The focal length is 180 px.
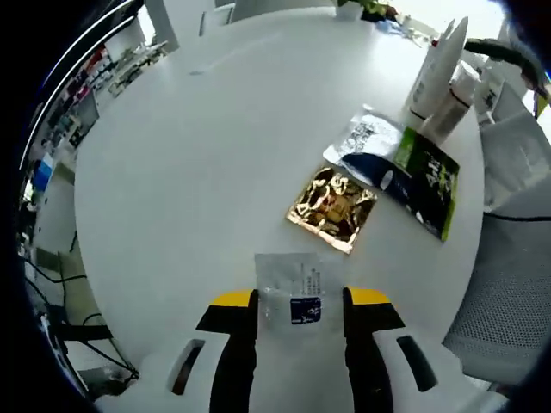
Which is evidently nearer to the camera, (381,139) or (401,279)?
(401,279)

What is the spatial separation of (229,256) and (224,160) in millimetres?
102

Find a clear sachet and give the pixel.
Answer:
(293,288)

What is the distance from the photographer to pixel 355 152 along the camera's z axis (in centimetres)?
17.3

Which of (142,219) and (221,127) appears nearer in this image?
(142,219)

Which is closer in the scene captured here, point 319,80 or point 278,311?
point 278,311

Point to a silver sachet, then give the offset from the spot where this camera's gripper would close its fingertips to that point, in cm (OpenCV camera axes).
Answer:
(364, 140), offset (8.1, -12.8, 5.4)

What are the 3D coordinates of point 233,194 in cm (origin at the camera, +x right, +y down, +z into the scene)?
(-5.6, -1.7, 16.7)

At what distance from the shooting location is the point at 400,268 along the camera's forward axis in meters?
0.135

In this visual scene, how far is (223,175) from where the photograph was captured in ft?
0.574

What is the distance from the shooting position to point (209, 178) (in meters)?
0.175

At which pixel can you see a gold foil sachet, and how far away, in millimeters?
(332, 206), 157 millimeters

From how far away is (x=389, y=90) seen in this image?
0.713 feet

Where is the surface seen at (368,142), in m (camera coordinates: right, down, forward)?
(0.083, -0.076, 0.177)

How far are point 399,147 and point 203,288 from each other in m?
0.247

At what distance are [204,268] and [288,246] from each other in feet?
0.258

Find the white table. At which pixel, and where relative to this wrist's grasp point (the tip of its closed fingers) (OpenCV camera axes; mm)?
[198,163], offset (-105, -105, 58)

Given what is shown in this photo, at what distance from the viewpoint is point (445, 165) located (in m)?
0.165

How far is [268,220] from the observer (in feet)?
0.512

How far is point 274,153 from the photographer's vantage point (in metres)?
0.180

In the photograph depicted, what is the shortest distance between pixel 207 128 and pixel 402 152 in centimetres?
23.9
